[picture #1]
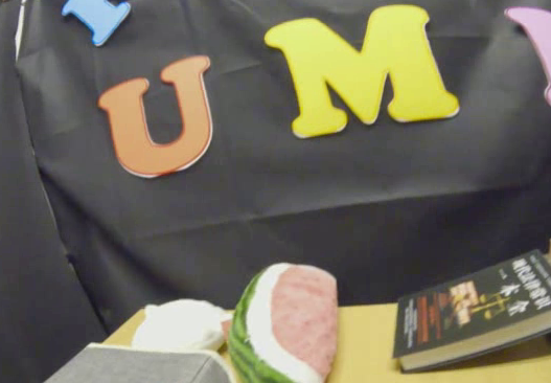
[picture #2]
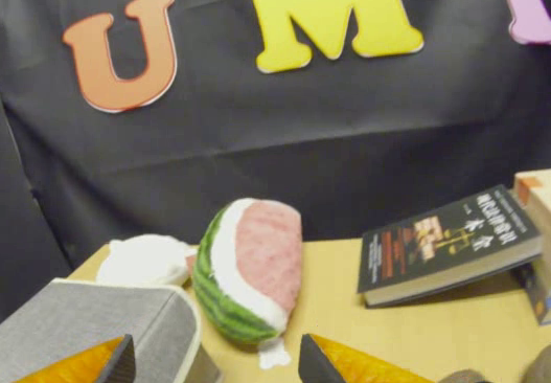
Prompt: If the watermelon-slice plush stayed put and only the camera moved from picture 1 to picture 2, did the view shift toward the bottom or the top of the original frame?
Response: the bottom

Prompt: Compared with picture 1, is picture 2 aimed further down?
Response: yes

